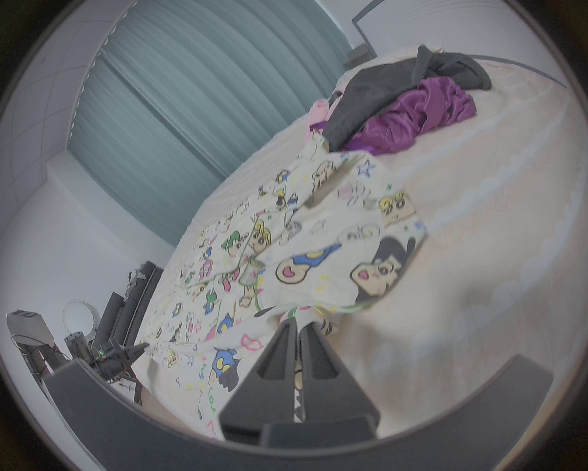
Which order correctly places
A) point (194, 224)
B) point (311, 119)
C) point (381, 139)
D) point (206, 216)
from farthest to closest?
point (194, 224)
point (206, 216)
point (311, 119)
point (381, 139)

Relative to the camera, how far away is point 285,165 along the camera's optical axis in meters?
0.417

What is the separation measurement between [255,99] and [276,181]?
53.67 inches

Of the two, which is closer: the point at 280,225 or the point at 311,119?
the point at 280,225

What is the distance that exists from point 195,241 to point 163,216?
5.954ft

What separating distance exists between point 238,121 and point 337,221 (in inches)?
61.29

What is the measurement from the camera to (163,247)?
79.50 inches

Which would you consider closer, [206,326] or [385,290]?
[385,290]

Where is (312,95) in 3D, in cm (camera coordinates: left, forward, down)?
(-16.3, 110.7, -122.5)

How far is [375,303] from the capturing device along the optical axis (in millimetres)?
101

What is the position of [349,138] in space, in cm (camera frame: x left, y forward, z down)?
(-9.3, 22.8, -16.0)

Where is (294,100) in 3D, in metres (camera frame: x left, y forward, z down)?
(-0.010, 1.130, -1.183)

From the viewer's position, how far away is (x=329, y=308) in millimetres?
100

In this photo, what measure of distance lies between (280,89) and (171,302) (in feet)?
5.285

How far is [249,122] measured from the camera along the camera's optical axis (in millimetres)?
1231

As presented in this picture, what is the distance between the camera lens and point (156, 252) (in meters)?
1.890

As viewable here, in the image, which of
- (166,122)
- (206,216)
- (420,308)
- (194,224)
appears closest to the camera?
(420,308)

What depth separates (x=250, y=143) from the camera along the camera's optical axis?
1361 mm

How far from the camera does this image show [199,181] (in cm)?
154.2

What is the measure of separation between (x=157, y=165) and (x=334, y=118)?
200.9 centimetres

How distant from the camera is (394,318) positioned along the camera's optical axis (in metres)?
0.088

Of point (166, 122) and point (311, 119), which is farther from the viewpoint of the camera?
point (166, 122)

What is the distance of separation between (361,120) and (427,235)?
20.9 cm
